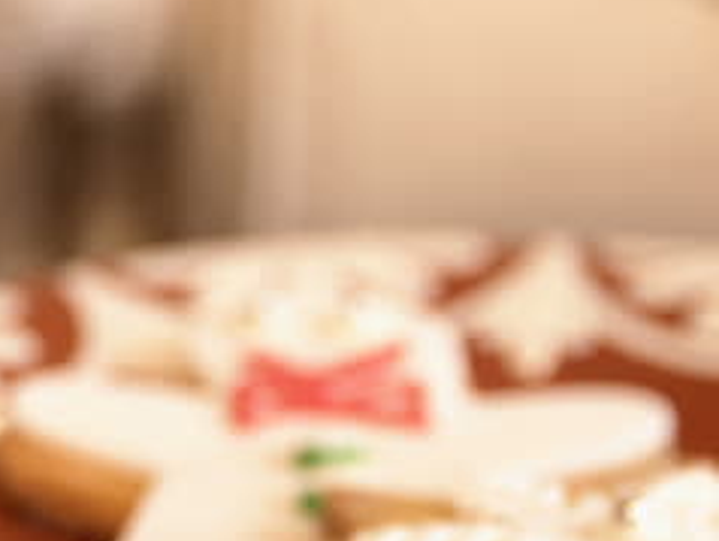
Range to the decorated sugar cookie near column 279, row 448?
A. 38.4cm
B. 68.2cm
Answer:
A
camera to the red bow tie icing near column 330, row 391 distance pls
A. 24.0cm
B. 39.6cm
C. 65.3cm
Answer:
B
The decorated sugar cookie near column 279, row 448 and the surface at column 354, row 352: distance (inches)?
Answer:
0.8in
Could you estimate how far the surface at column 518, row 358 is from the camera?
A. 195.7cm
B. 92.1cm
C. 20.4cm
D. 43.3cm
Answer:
D
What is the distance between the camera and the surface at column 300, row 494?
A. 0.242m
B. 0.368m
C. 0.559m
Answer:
B
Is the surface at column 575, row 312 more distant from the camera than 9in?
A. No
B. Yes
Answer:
B
